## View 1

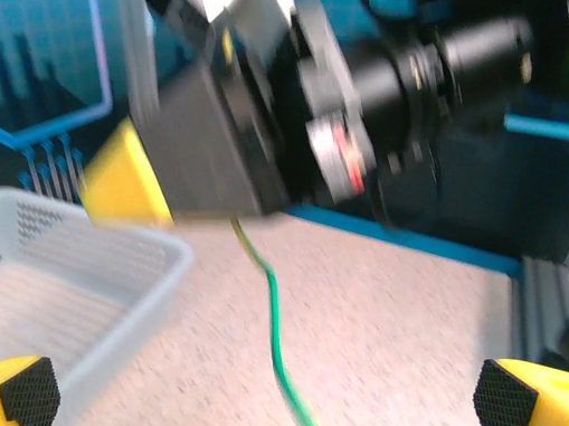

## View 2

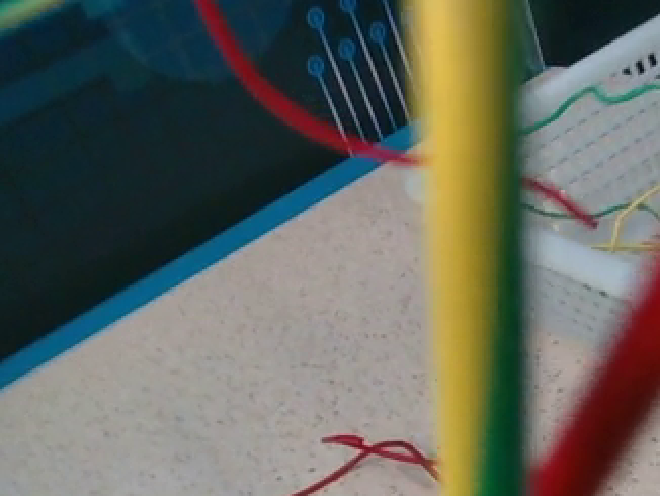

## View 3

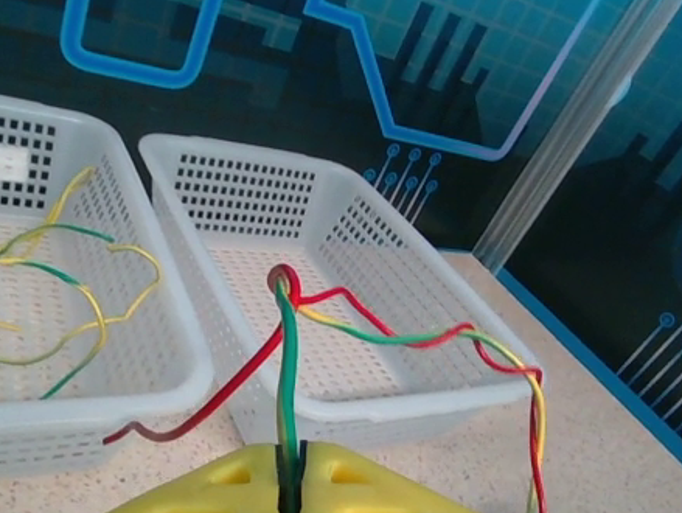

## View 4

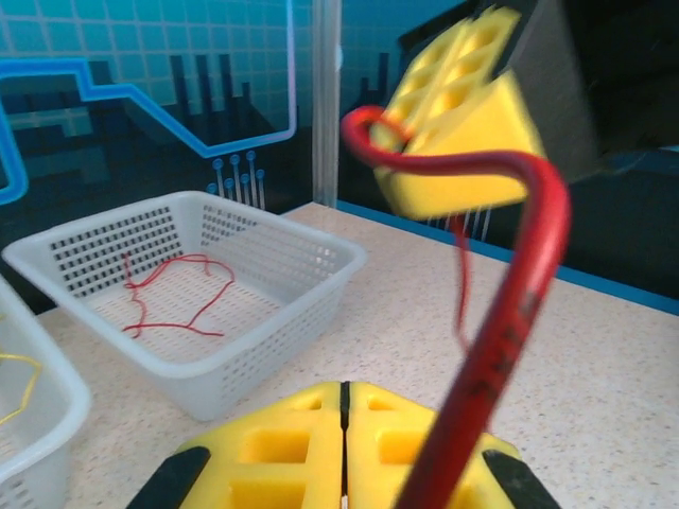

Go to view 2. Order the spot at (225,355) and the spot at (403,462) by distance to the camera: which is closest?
spot at (403,462)

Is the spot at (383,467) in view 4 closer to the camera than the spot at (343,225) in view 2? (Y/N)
Y

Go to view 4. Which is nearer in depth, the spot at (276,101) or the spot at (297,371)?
spot at (297,371)

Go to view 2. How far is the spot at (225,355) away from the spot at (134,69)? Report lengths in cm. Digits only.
28.8

